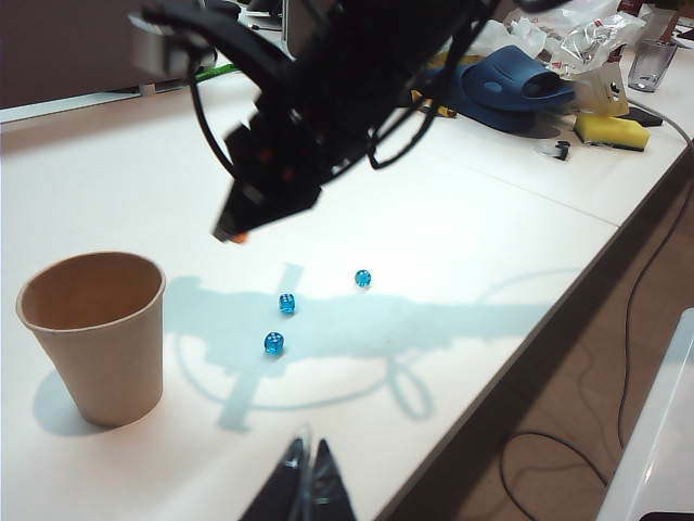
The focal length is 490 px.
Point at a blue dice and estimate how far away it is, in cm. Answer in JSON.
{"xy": [273, 341], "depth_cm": 37.8}
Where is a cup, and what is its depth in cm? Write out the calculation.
Position in the image: (90, 308)
Endpoints: (68, 260), (157, 399)
Size in pixels = √((157 − 68)² + (399 − 260)²) = 165 px
True size ≈ 10.4 cm
Depth = focal length × true size ÷ size in pixels = 490 × 10.4 ÷ 165 = 30.9 cm
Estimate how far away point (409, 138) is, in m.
0.783
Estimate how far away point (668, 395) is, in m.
0.399
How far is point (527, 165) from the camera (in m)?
0.740
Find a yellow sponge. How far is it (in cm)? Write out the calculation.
Position in the image: (618, 132)
Endpoints: (609, 145), (614, 117)
Size in pixels = √((614 − 609)² + (145 − 117)²) = 28 px
True size ≈ 5.0 cm
Depth = focal length × true size ÷ size in pixels = 490 × 5.0 ÷ 28 = 87.5 cm
